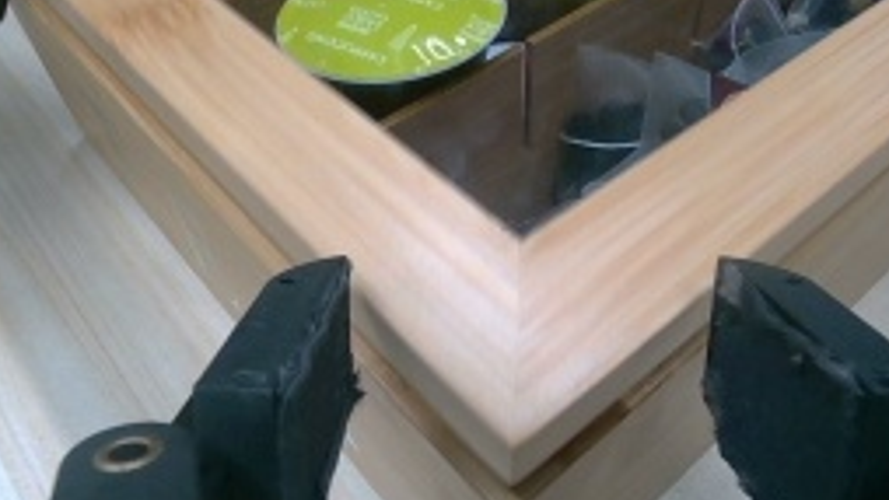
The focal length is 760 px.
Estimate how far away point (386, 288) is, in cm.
9.8
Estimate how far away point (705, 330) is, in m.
0.104
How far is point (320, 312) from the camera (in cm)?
8.1
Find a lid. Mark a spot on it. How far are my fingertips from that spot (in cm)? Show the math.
Where the fingertips would meet: pixel (524, 306), depth ~ 11.2 cm
Lid: pixel (397, 15), depth ~ 17.3 cm
Ahead = object depth - fingertip depth = 17.3 - 11.2 = 6.1 cm
Right of the fingertips ~ -2.4 cm
Down from the fingertips ~ -6.3 cm
Total distance = sqrt(ahead**2 + right**2 + down**2) = sqrt(6.1**2 + (-2.4)**2 + (-6.3)**2) = 9.1 cm
